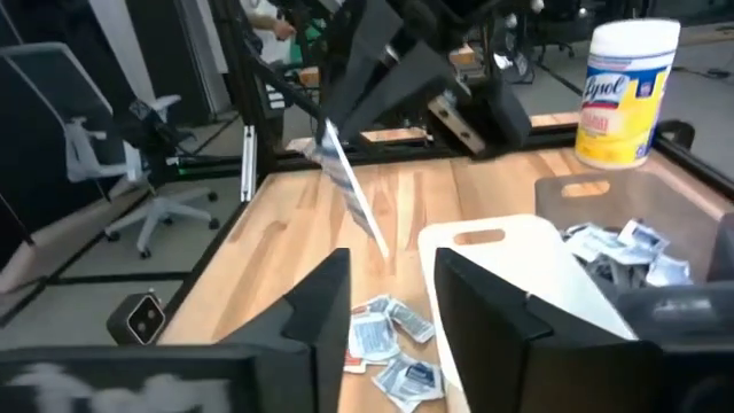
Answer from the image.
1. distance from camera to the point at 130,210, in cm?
271.0 centimetres
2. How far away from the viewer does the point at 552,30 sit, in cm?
441.5 centimetres
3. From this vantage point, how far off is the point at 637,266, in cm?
35.5 centimetres
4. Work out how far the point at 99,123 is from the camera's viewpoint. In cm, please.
190.6 centimetres
